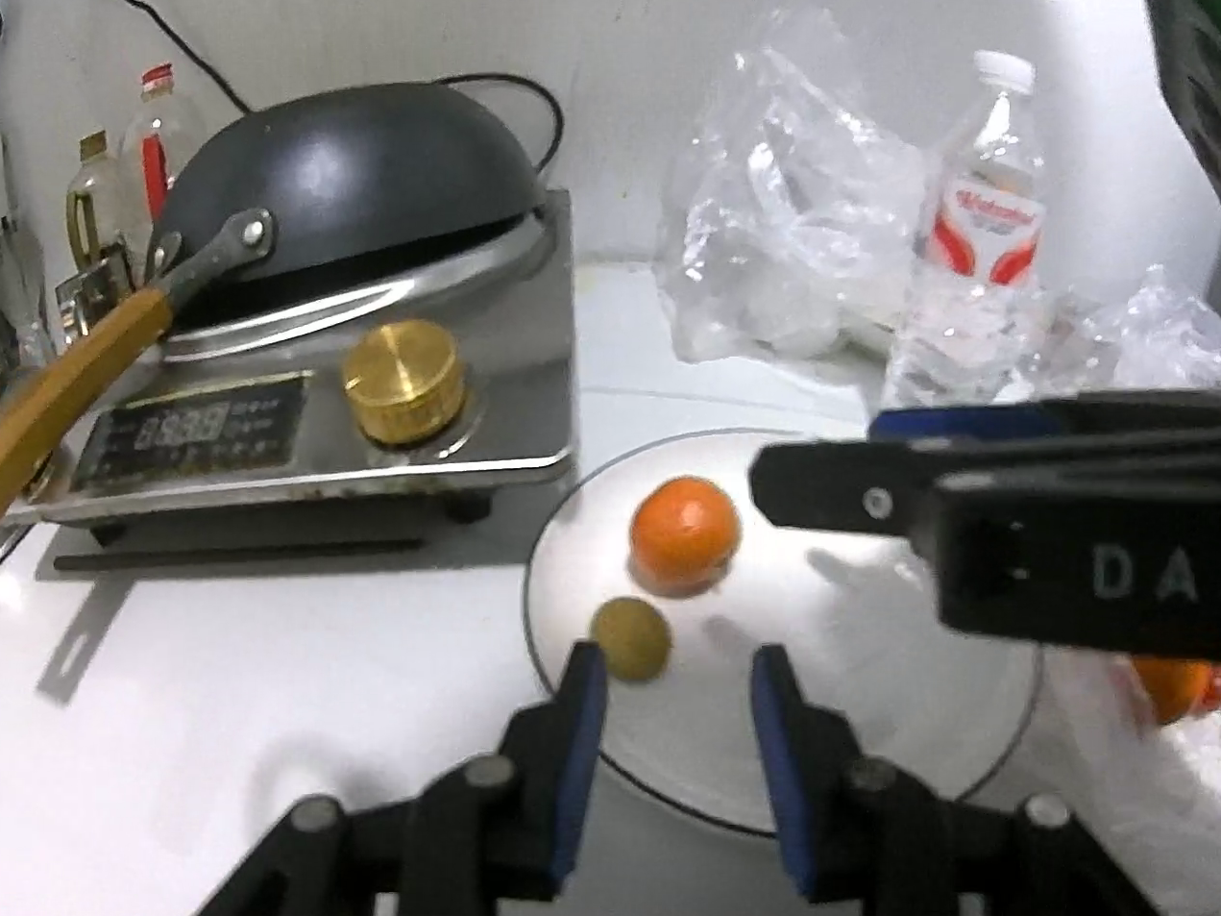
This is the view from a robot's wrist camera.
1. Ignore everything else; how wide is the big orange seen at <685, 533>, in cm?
3.7 cm.
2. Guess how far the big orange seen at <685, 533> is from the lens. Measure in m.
0.190 m.
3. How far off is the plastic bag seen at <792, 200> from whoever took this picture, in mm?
304 mm.
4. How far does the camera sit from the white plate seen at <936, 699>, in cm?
18.0 cm.
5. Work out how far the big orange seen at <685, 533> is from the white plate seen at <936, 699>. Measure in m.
0.103 m.
